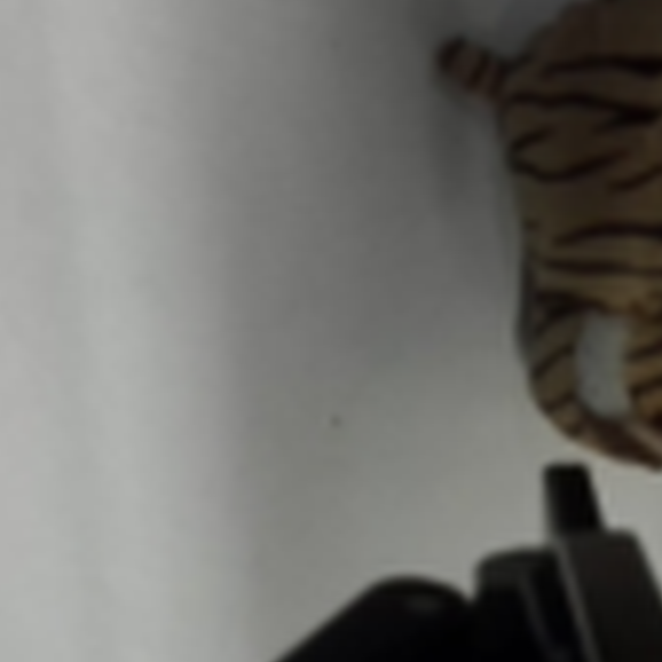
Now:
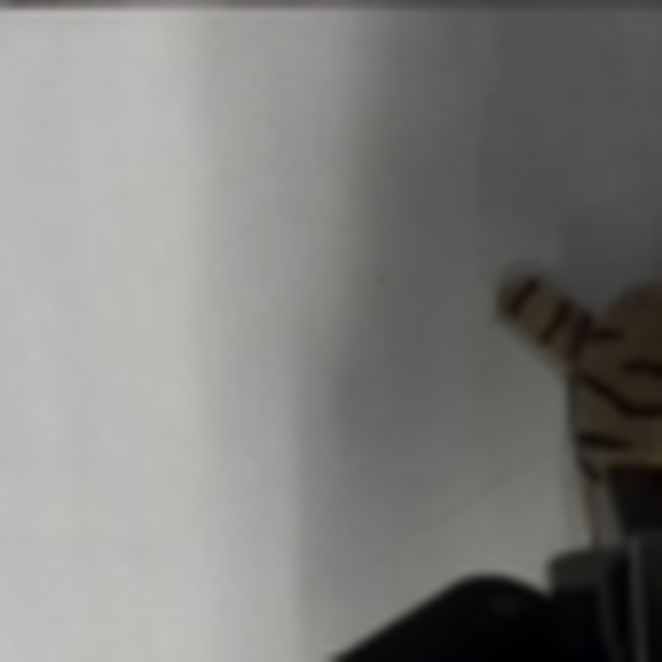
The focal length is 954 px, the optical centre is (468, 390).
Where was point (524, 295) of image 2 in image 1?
[453, 50]
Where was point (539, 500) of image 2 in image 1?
[473, 218]
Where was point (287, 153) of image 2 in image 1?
out of view
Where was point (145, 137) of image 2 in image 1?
out of view
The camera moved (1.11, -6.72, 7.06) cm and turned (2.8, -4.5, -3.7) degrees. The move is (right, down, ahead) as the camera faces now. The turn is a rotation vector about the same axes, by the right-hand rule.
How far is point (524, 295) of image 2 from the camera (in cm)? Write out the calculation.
In image 1: (453, 50)
Lens distortion: small
Without the rotation = (453, 50) rotated by (-2.8, 4.5, 3.7) degrees = (548, 103)
Shift in y = 103 - 295 = -192 px
Pixels from centre = 103 - 390 = -287 px
Depth = (focal length * move down - pixels from centre * move ahead) / shift = (954 * (-6.72) - (-287) * 7.06) / (-192) = (-6410.88 - (-2026.22)) / (-192) = -4384.66 / (-192) = 22.8 cm
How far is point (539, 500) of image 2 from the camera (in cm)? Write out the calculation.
In image 1: (473, 218)
Lens distortion: small
Without the rotation = (473, 218) rotated by (-2.8, 4.5, 3.7) degrees = (557, 268)
Shift in y = 268 - 500 = -232 px
Pixels from centre = 268 - 390 = -122 px
Depth = (focal length * move down - pixels from centre * move ahead) / shift = (954 * (-6.72) - (-122) * 7.06) / (-232) = (-6410.88 - (-861.32)) / (-232) = -5549.56 / (-232) = 23.9 cm
